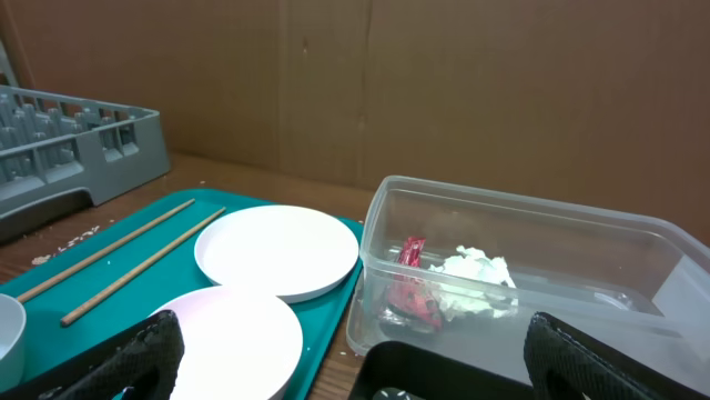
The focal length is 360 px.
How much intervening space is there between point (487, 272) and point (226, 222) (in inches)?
12.36

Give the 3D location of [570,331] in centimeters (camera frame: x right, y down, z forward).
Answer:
(4.8, 2.9, 7.9)

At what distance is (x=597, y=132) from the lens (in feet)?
1.682

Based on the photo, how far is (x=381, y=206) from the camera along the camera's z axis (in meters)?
0.357

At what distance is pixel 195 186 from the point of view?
594mm

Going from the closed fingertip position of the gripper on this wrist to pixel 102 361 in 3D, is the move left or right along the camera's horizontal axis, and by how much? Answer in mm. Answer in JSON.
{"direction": "left", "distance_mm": 47}

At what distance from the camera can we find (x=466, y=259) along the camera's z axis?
38.5 centimetres

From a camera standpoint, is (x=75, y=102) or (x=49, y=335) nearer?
(x=49, y=335)

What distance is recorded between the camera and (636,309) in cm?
38.8

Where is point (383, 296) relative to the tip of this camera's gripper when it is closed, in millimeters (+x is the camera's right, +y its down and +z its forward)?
(25, 41, 187)

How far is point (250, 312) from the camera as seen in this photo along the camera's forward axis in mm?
302

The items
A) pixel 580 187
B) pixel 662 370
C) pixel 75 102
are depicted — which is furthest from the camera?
pixel 75 102

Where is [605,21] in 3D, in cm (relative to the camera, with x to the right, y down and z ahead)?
(32.7, -22.8, 45.9)

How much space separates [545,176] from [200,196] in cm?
52.9

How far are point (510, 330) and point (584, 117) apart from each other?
38.8 centimetres

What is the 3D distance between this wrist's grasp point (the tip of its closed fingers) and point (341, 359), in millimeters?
239

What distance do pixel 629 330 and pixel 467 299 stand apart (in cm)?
10.9

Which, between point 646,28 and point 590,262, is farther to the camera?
point 646,28

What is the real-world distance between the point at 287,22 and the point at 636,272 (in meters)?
0.578

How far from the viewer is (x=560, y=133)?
0.526 metres

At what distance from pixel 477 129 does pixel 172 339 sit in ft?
1.782

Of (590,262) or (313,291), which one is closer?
(313,291)

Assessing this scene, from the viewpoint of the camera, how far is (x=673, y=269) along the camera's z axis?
1.166ft

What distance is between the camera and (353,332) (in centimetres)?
33.0

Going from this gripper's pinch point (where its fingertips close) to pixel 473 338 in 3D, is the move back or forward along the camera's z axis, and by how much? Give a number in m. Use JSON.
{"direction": "forward", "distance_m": 0.183}

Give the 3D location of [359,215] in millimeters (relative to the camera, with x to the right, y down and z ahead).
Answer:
(12, 25, 556)

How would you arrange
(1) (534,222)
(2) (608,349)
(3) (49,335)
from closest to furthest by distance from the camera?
(2) (608,349) < (3) (49,335) < (1) (534,222)
